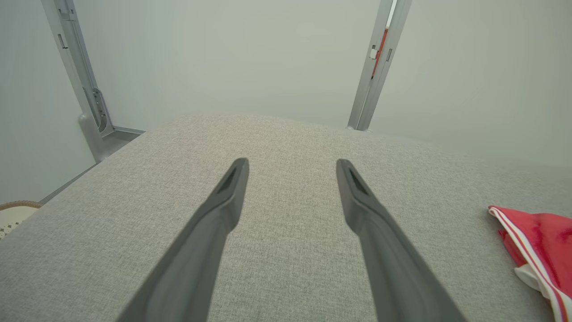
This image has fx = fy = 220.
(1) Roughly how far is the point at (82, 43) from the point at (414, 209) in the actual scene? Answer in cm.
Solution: Approx. 110 cm
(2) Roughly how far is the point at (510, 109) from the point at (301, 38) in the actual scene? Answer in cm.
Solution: Approx. 68 cm
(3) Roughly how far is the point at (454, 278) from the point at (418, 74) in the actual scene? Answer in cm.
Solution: Approx. 61 cm
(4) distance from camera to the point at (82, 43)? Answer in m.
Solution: Approx. 0.74 m
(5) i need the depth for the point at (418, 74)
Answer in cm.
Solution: Approx. 64 cm
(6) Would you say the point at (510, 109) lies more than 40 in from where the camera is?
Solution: No
